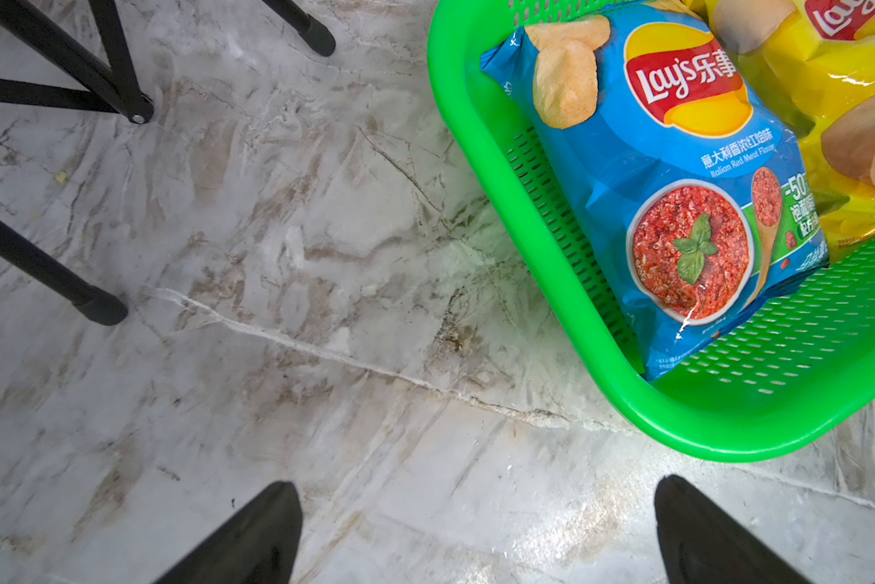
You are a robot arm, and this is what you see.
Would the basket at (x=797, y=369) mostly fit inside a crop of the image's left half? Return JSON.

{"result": "no"}

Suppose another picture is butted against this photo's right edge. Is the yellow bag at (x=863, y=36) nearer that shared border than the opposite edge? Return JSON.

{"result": "yes"}

